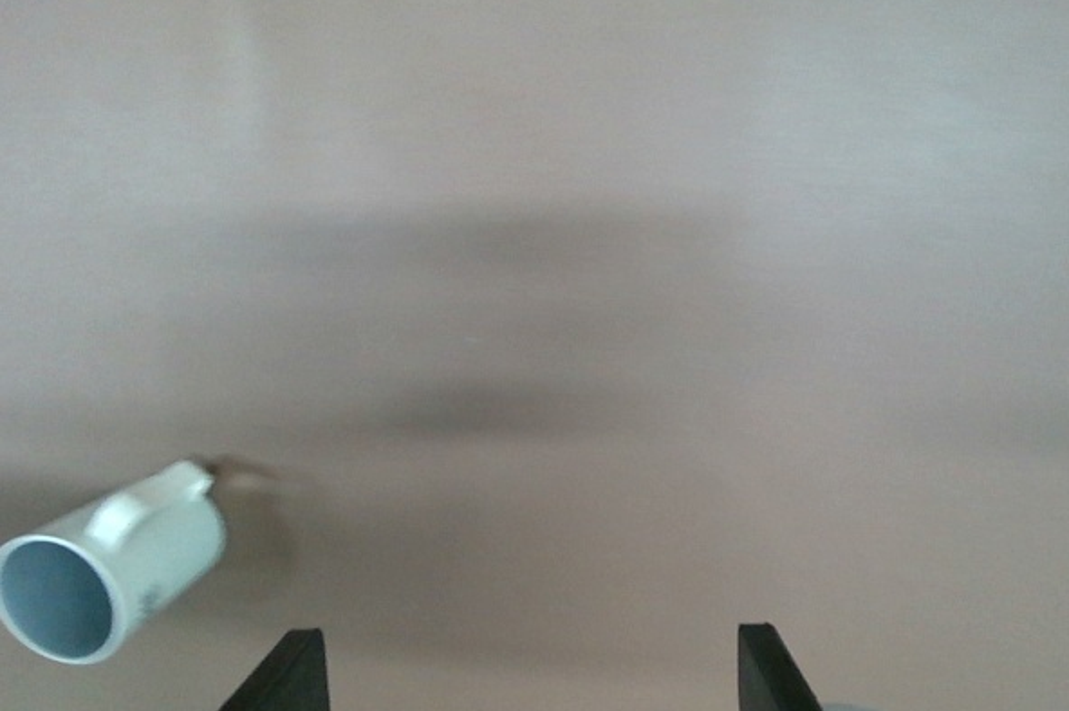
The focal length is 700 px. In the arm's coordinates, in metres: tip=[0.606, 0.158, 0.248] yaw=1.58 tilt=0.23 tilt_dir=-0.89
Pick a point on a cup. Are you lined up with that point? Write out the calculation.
Cup: at (102, 569)
Spot straight below the gripper: (638, 372)
Offset right in the image ≈ -0.285 m
Offset up in the image ≈ -0.095 m
Image right, in the arm's axes = (cos(yaw), sin(yaw)) = (cos(1.58), sin(1.58)) = (-0.009, 1.000)
Image up, in the arm's axes = (-sin(yaw), cos(yaw)) = (-1.000, -0.009)
Move = offset right * image right + offset up * image up = -0.285 * (-0.009, 1.000) + (-0.095) * (-1.000, -0.009) = (0.098, -0.284) m
Target = tip + move = (0.606, 0.158) + (0.098, -0.284) = (0.704, -0.126) m
Distance to move = sqrt(0.098^2 + (-0.284)^2) = 0.300 m
Lined up (within 0.02 m)? 0.300 >= 0.02, so no
